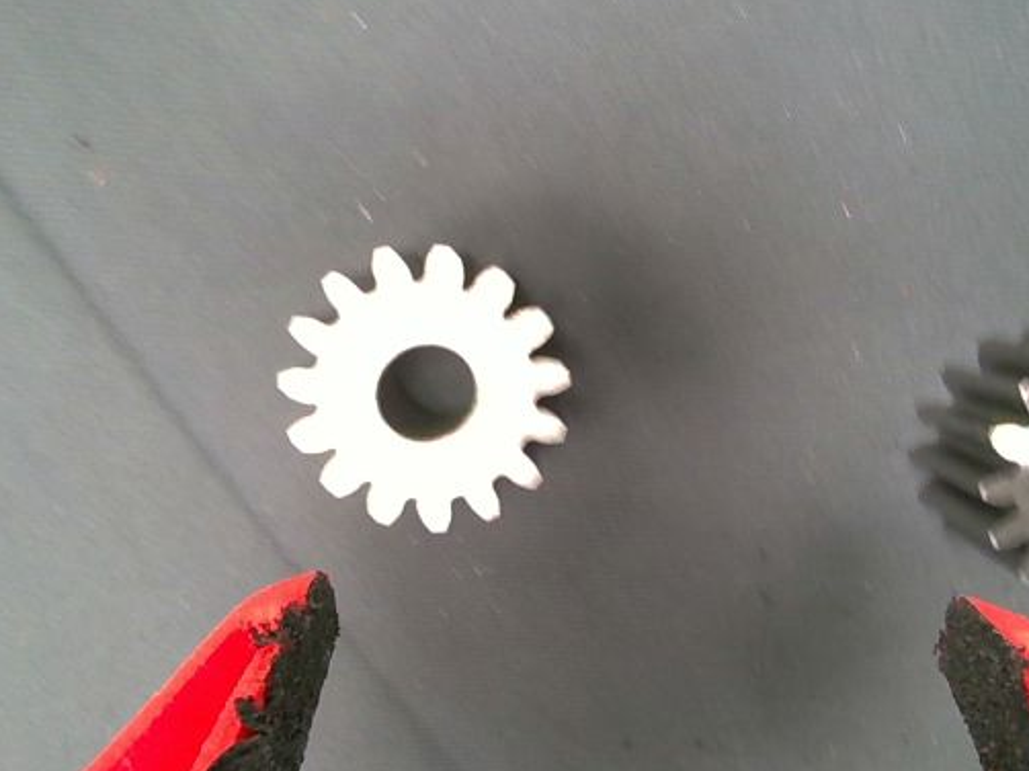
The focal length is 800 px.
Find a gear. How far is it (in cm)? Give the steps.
Location: (433, 312)
Endpoints: (324, 289), (521, 486)
Size in the image = √((521 - 324)² + (486 - 289)²) = 279 px
Physical size ≈ 4.0 cm
Depth = focal length × physical size / size in the image = 800 × 4.0 / 279 = 11.5 cm
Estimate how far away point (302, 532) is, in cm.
14.4
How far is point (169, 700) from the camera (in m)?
0.07
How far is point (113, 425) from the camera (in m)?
0.14
